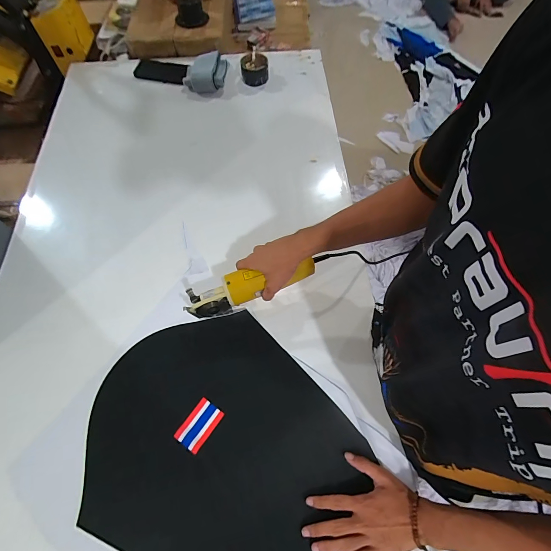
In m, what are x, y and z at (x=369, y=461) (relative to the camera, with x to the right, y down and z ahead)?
(0.150, 0.300, 0.478)

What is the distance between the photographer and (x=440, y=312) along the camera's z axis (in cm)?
31.1

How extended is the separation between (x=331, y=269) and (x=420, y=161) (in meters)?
0.285

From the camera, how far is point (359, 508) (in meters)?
0.436

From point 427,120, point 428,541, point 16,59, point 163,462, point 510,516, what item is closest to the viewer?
point 510,516

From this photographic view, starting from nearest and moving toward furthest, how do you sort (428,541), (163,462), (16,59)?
1. (428,541)
2. (163,462)
3. (16,59)

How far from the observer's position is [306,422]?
52.7 centimetres

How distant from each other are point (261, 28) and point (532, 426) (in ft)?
4.818

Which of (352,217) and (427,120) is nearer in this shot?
(352,217)

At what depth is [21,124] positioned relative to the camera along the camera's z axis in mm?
1129

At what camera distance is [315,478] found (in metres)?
0.483

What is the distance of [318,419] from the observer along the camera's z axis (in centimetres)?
52.8

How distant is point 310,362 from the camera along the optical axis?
0.581m

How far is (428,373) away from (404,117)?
2104 millimetres

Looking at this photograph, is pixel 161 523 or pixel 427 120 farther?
pixel 427 120

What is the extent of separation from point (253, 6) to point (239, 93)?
0.573m

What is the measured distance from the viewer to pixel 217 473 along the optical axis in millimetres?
481

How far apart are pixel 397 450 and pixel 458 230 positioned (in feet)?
1.321

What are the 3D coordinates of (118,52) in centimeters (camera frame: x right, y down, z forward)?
(-57.5, -81.3, 118.2)

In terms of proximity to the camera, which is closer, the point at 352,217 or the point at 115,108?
the point at 352,217

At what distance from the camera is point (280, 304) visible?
628mm

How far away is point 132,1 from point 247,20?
1.814ft

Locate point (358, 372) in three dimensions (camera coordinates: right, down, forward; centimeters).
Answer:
(15.6, 18.4, 56.9)
